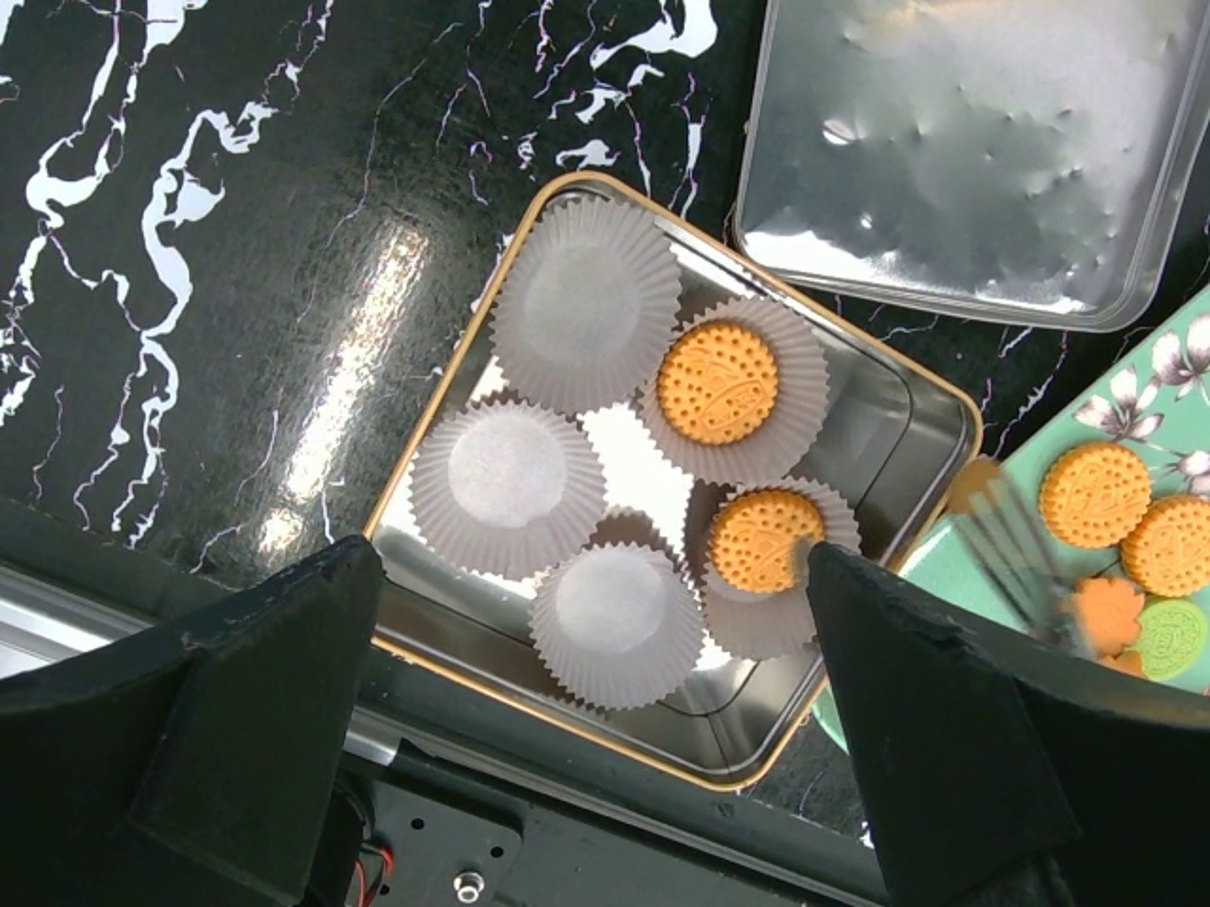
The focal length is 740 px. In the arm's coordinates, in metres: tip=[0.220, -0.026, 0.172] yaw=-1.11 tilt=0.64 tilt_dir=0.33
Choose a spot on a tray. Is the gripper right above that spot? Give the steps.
Tray: at (897, 435)
Where the gripper would land: (564, 427)
Gap right in the image ≈ 0.145 m
Gap up in the image ≈ -0.007 m
Image right, in the arm's axes = (cos(yaw), sin(yaw)) = (cos(-1.11), sin(-1.11)) = (0.445, -0.896)
Image up, in the arm's axes = (-sin(yaw), cos(yaw)) = (0.896, 0.445)
Move = gap right × image right + gap up × image up = 0.145 × (0.445, -0.896) + (-0.007) × (0.896, 0.445) = (0.058, -0.133) m
New position = tip + move = (0.220, -0.026) + (0.058, -0.133) = (0.278, -0.159) m
Distance to move = √(0.058² + (-0.133)²) = 0.145 m
Lined up (within 0.02 m)? 0.145 ≥ 0.02, so no
